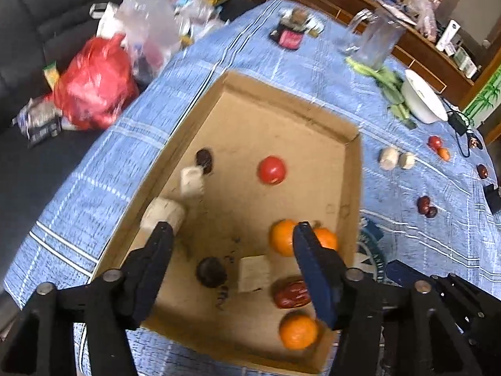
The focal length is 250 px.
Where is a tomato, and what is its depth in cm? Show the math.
Location: (271, 171)
Endpoints: (257, 170), (286, 170)
Size in the image = 286 − 257 = 29 px
Physical size ≈ 3.0 cm
Depth = focal length × physical size ÷ size in the image = 250 × 3.0 ÷ 29 = 25.9 cm
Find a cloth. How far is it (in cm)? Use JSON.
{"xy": [437, 245], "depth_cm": 27.2}
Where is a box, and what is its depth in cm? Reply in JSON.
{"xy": [246, 121], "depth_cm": 31.5}
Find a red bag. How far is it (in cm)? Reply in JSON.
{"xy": [95, 88], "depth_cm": 53.7}
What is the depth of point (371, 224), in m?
0.271
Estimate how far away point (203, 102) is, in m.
0.281
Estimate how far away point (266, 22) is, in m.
0.487
